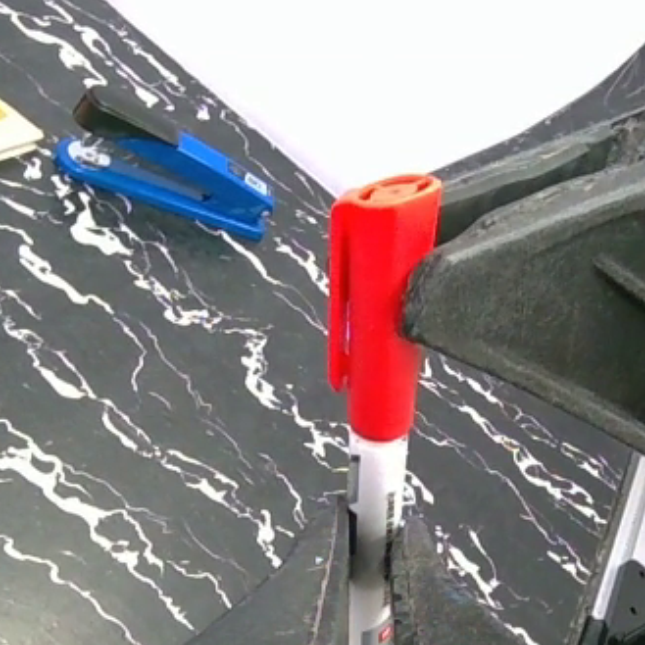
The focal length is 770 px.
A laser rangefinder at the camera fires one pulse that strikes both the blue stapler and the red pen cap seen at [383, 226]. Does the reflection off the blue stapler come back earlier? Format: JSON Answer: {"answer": "no"}
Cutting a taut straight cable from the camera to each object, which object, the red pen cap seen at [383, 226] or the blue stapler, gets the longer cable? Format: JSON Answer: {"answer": "the blue stapler"}
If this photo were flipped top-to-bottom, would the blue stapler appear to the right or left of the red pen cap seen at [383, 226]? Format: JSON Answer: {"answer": "left"}
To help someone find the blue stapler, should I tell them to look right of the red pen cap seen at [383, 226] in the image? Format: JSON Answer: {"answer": "no"}
